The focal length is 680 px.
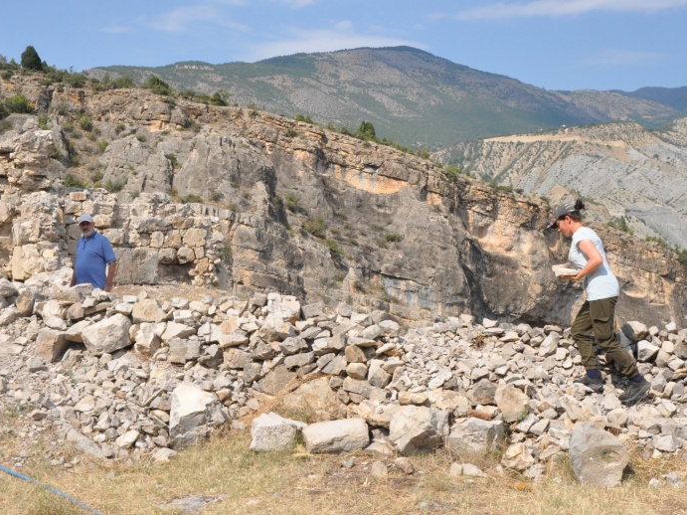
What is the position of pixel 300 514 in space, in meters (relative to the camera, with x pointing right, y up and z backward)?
(-0.27, -1.62, -4.26)

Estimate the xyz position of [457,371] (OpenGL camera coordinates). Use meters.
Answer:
(0.98, -0.98, -5.85)

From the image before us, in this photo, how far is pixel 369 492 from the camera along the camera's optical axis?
15.0 ft

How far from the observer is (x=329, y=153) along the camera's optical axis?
35961mm

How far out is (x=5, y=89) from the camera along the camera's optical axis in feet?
112

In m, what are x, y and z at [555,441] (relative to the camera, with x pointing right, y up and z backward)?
(1.57, -1.37, -5.07)

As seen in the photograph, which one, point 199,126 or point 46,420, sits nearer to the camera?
point 46,420

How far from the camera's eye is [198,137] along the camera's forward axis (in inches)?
1195

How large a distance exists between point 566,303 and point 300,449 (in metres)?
36.4

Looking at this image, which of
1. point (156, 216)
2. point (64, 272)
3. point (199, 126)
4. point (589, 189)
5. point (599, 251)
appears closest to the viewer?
point (599, 251)

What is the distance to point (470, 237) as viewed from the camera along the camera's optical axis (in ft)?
122

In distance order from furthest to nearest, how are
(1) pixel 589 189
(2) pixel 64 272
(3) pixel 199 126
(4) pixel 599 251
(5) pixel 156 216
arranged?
(1) pixel 589 189 > (3) pixel 199 126 > (5) pixel 156 216 > (2) pixel 64 272 > (4) pixel 599 251

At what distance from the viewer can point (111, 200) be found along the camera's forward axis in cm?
1280

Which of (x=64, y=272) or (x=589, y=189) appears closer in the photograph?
(x=64, y=272)

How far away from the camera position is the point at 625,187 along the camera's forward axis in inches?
2933

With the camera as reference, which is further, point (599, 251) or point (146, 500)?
point (599, 251)

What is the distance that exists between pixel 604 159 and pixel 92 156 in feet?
213

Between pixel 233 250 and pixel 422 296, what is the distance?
11451 mm

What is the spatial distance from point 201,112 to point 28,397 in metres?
29.6

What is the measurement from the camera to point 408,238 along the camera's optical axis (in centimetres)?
3447

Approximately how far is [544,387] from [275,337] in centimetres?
241

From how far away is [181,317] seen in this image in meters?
6.56

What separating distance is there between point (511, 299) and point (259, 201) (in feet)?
54.8
